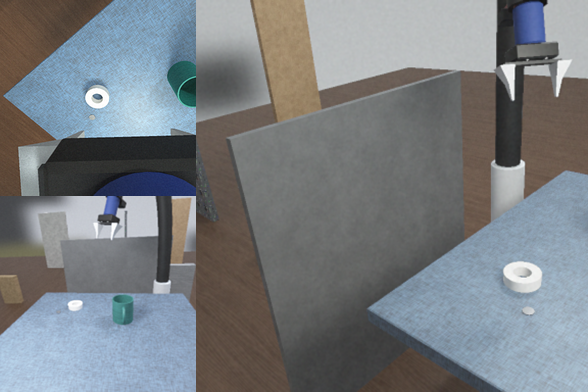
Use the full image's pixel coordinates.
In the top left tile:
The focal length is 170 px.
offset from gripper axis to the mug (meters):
0.19 right, 0.00 up
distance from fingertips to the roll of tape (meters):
0.32
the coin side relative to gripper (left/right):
left
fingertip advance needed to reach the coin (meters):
0.34
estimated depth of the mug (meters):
0.43
